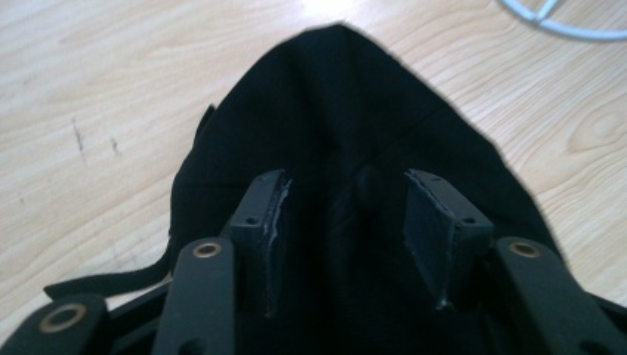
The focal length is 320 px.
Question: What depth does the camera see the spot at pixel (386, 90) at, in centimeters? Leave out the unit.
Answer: 18.8

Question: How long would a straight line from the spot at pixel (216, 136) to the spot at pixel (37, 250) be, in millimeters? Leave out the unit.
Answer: 128

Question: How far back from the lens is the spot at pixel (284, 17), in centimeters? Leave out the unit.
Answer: 24.9

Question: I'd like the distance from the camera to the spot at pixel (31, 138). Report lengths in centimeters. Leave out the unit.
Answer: 21.8

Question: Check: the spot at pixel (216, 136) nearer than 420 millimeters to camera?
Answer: Yes

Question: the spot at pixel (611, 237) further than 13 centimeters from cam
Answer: Yes

